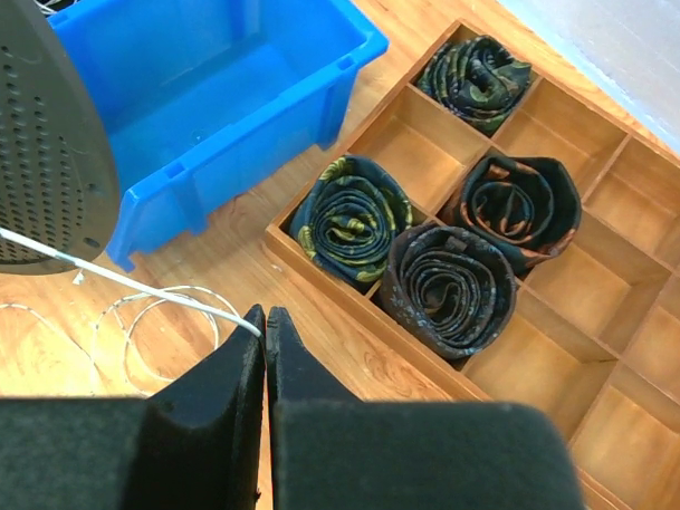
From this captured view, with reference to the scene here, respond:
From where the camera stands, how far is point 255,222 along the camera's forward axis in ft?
1.319

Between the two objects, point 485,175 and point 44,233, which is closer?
point 44,233

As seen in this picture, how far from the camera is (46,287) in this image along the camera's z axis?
0.361 m

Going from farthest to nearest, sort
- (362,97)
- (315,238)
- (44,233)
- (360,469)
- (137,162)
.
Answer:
(362,97)
(137,162)
(315,238)
(44,233)
(360,469)

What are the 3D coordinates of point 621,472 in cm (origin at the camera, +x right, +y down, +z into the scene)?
(21.0, 16.4, 38.2)

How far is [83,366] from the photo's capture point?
35.0cm

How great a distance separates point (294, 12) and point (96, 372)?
1.064ft

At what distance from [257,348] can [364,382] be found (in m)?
0.284

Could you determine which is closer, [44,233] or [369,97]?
[44,233]

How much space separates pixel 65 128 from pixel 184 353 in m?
0.309

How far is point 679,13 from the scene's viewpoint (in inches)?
16.21

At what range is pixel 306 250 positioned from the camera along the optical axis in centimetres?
33.0

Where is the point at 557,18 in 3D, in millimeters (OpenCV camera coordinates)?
(208, -228, 484)

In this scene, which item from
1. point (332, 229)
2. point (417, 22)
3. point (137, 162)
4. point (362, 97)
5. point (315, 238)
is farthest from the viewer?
point (417, 22)

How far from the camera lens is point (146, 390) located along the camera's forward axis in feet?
1.155

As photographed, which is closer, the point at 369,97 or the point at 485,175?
the point at 485,175

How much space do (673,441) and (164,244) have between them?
0.426 m

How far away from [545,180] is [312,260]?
187 mm

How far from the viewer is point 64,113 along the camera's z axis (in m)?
0.078

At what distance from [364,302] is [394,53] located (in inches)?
10.33

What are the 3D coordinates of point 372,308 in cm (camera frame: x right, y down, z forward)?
(2.2, 3.8, 34.5)

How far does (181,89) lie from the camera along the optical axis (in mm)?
423

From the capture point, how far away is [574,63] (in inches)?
19.43
